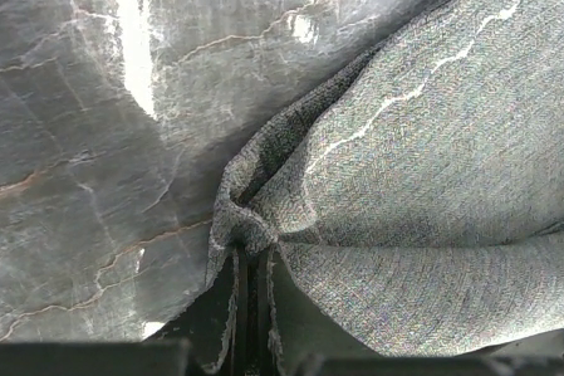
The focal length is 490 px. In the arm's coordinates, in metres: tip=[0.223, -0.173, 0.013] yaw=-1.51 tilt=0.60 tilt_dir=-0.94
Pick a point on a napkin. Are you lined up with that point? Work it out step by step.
Napkin: at (455, 179)
Spot straight below the gripper: (245, 243)
Offset right in the picture ≈ 0.095 m
Offset up in the picture ≈ -0.006 m, ignoring height (the point only appears above the landing spot because of the viewpoint)
Picture right, in the arm's axes = (cos(yaw), sin(yaw)) = (cos(-1.51), sin(-1.51)) = (0.061, -0.998)
Picture up, in the arm's axes = (-sin(yaw), cos(yaw)) = (0.998, 0.061)
Move = offset right × picture right + offset up × picture up = 0.095 × (0.061, -0.998) + (-0.006) × (0.998, 0.061) = (0.000, -0.095) m
Goal = tip + move = (0.223, -0.173) + (0.000, -0.095) = (0.223, -0.268) m
Length of the move = √(0.000² + (-0.095)²) = 0.095 m
Lined up (within 0.02 m)? 0.095 ≥ 0.02, so no
